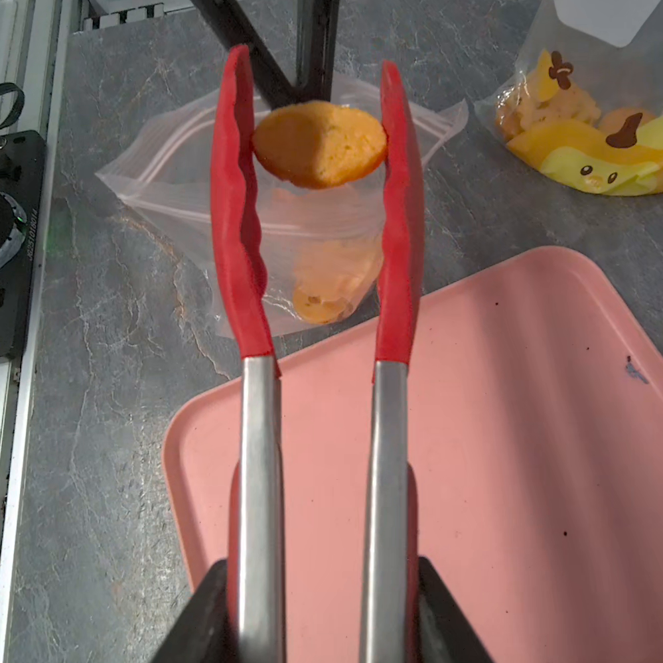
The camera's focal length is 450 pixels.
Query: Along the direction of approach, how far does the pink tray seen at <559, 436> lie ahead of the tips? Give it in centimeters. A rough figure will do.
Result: Along the gripper's pointing direction, the pink tray seen at <559, 436> lies ahead of the fingertips by 16 cm.
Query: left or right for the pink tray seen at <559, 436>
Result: Relative to my fingers, the pink tray seen at <559, 436> is on my right.
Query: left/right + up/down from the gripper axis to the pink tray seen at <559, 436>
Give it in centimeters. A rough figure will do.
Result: The alignment correction needed for the pink tray seen at <559, 436> in the tool frame is 14 cm to the right and 8 cm down.
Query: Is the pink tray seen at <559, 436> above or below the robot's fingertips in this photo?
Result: In the photo, the pink tray seen at <559, 436> is above the robot's fingertips.
